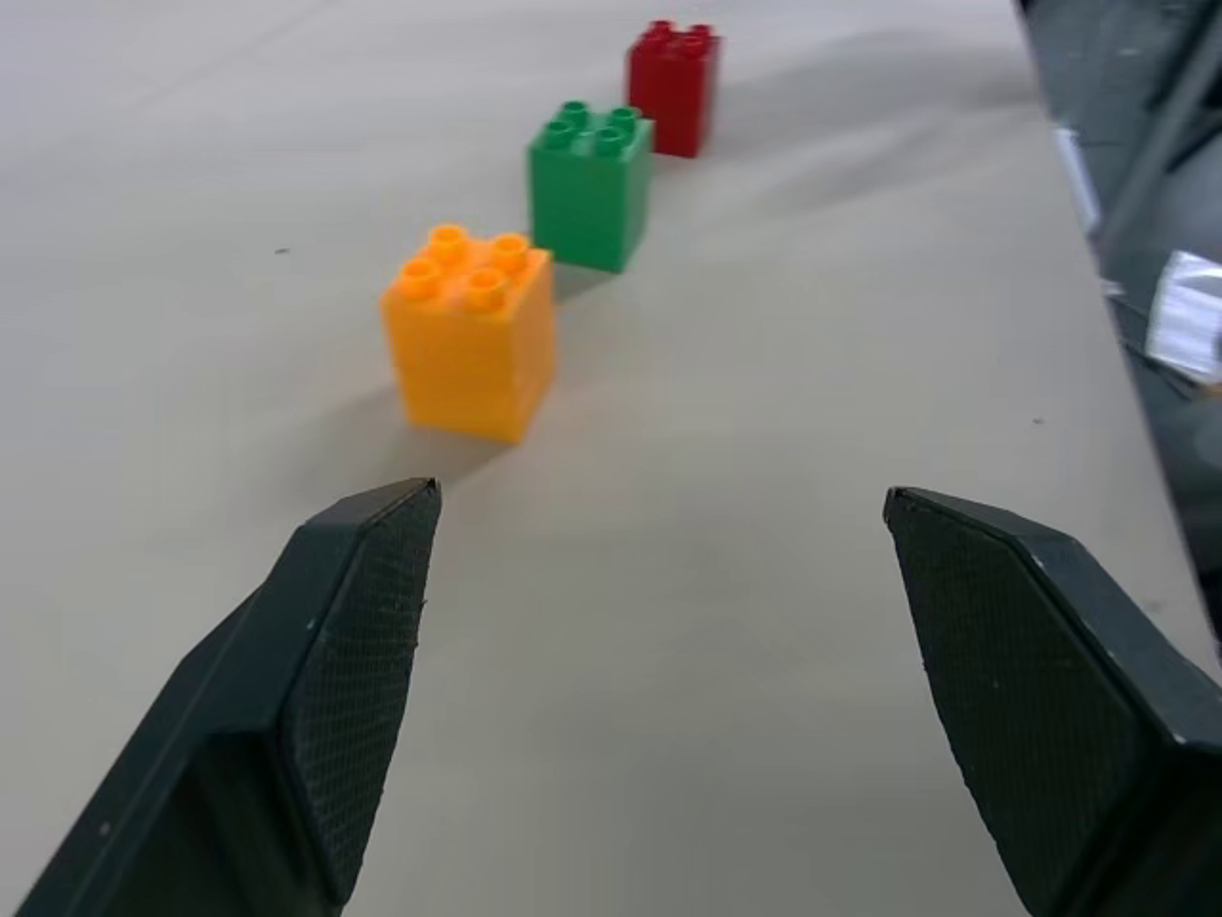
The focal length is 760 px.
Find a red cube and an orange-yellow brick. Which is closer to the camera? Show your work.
Red cube: at (673, 62), depth ≈ 27.7 cm
Orange-yellow brick: at (468, 316), depth ≈ 16.8 cm
Compare the depths: 16.8 < 27.7
Closer: orange-yellow brick
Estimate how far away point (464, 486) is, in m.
0.177
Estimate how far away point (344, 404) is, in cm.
19.9
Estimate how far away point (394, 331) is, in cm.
17.5
